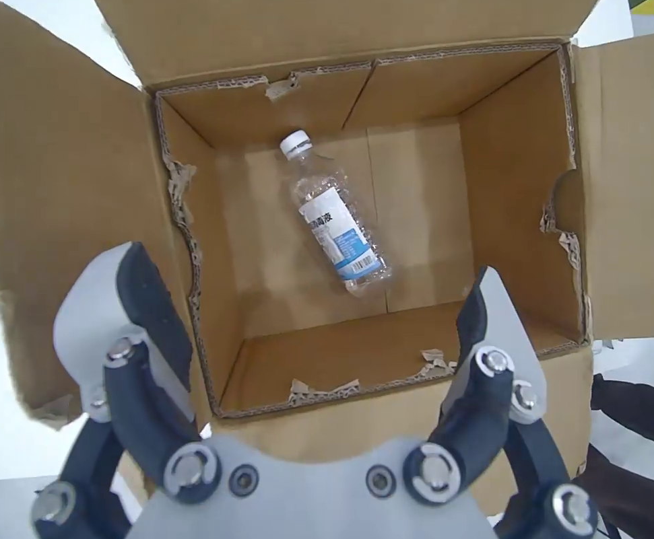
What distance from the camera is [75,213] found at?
12.8 centimetres

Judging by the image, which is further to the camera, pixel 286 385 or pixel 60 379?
pixel 286 385

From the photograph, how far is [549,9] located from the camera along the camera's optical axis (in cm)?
19.6

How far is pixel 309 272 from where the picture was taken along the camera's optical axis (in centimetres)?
38.5

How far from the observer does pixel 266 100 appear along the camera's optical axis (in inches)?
9.41

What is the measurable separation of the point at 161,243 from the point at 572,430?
347 mm

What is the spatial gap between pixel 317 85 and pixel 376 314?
0.265 meters

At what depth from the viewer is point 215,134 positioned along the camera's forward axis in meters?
0.295

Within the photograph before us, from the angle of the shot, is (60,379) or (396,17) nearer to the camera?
(60,379)

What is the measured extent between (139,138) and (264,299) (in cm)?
23.3

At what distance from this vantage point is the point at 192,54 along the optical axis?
0.601ft

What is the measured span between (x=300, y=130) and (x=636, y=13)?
1486 millimetres

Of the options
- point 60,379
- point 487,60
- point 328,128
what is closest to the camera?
point 60,379

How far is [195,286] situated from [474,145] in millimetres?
323

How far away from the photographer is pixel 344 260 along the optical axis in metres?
0.327

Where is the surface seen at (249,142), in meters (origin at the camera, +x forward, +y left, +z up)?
(0.343, 0.085, 0.138)

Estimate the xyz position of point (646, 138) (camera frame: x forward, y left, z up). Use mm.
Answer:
(219, -232, 94)

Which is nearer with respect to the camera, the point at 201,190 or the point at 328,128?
the point at 201,190

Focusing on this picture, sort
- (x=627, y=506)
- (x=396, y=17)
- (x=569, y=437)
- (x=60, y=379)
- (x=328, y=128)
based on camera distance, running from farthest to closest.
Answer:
(x=627, y=506)
(x=328, y=128)
(x=569, y=437)
(x=396, y=17)
(x=60, y=379)

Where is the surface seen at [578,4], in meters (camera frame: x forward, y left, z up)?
(0.194, -0.168, 0.176)

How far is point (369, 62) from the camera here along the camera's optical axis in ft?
0.699

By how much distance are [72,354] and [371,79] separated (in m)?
0.248

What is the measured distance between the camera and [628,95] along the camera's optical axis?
0.708 feet
